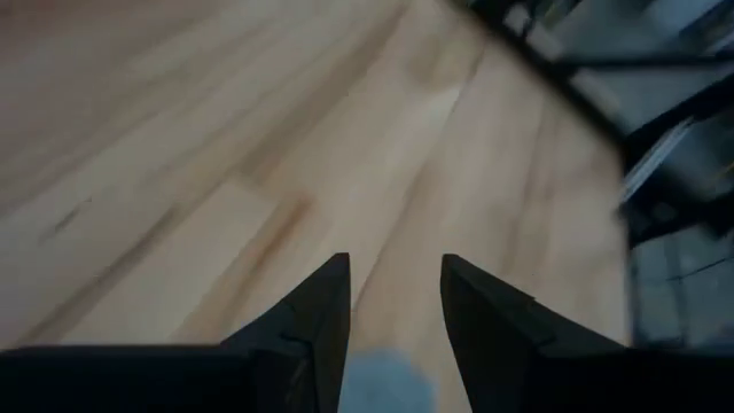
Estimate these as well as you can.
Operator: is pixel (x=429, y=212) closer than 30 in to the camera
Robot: yes
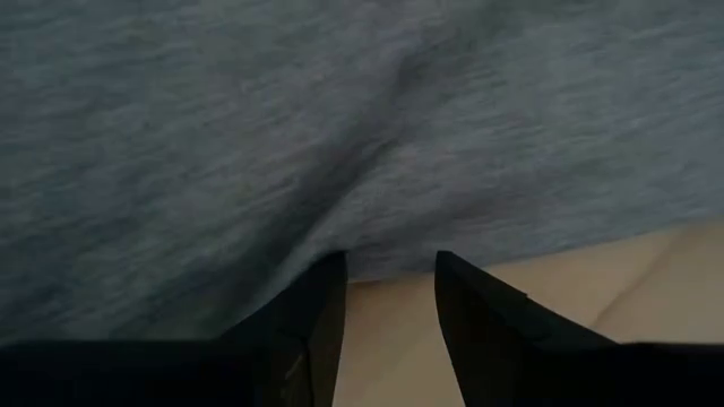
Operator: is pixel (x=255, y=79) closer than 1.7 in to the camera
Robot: no
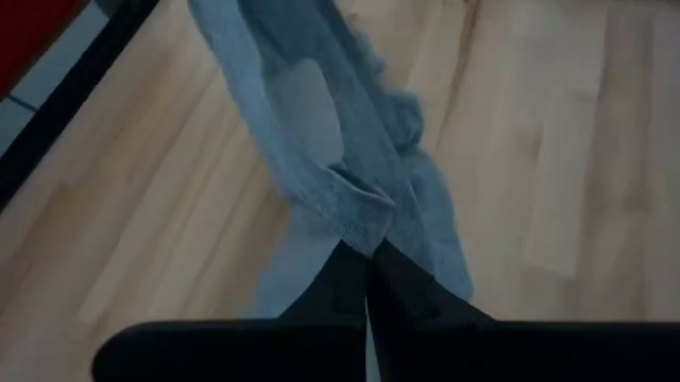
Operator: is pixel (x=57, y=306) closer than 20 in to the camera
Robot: yes
